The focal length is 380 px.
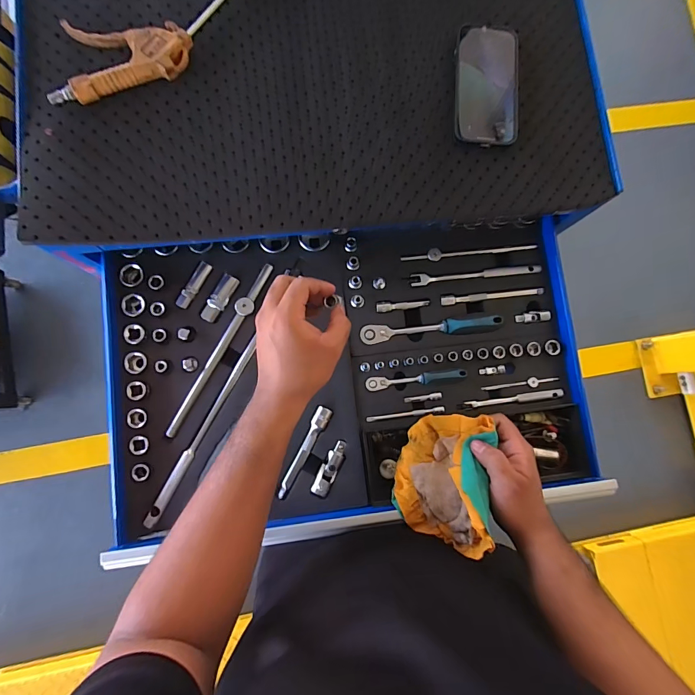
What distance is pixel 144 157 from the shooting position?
1.423ft

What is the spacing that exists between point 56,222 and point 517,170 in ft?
1.702

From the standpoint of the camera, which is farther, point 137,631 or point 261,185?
point 261,185

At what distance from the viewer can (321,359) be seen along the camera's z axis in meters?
0.367

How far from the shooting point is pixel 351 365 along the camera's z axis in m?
0.497

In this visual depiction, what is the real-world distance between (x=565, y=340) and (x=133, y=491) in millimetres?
574

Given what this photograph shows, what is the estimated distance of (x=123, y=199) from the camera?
1.383 ft

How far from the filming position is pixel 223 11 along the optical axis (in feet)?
1.526

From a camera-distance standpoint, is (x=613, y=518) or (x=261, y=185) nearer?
(x=261, y=185)

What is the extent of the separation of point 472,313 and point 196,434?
15.31 inches

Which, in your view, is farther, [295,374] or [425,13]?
[425,13]

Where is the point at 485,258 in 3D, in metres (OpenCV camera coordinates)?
(0.191, -0.123, 0.532)

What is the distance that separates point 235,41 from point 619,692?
76.2 centimetres

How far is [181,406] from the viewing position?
47.9 centimetres

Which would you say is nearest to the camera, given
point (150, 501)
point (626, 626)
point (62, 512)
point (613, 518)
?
point (626, 626)

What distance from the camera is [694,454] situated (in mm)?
1491

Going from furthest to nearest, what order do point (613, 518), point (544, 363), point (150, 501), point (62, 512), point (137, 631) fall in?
point (613, 518)
point (62, 512)
point (544, 363)
point (150, 501)
point (137, 631)

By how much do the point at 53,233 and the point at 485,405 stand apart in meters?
0.533

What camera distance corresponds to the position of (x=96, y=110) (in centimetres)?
43.9

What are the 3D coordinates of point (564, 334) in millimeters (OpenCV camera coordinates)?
(290, -18, 512)

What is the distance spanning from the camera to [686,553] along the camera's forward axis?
133.7 centimetres

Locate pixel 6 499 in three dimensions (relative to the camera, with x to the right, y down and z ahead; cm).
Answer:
(-116.9, 52.1, 131.8)

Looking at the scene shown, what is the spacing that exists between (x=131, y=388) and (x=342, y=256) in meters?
0.311
